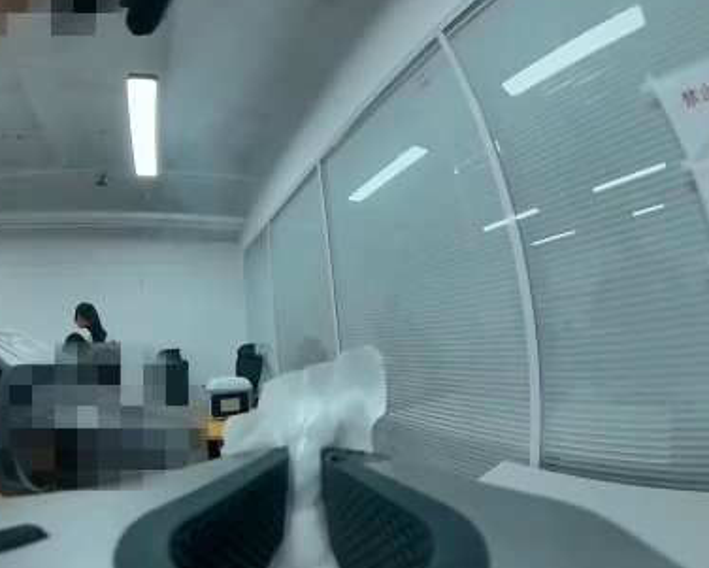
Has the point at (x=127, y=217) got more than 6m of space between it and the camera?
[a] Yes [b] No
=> b
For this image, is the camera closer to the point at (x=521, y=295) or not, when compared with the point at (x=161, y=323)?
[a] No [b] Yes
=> b
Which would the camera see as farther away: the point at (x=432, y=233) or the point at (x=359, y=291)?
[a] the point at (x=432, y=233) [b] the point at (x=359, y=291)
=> b
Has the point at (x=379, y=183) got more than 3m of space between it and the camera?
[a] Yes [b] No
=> b
